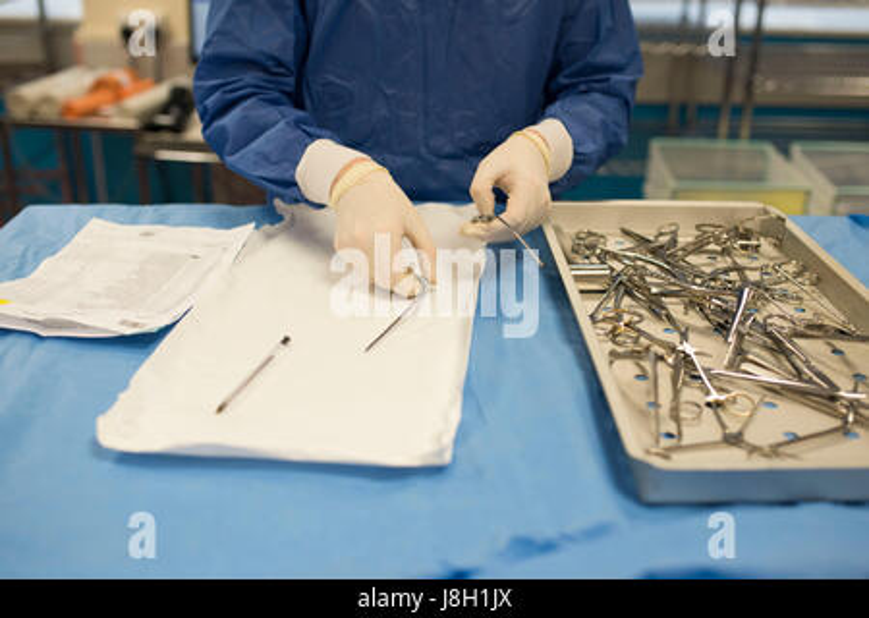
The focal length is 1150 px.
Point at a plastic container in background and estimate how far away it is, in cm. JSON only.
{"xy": [725, 172], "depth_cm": 272.9}
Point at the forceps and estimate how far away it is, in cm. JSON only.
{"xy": [707, 383], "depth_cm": 123.1}
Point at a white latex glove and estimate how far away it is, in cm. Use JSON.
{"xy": [385, 223], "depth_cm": 144.3}
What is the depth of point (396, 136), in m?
1.698
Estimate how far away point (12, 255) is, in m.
1.568
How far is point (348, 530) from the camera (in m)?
1.101
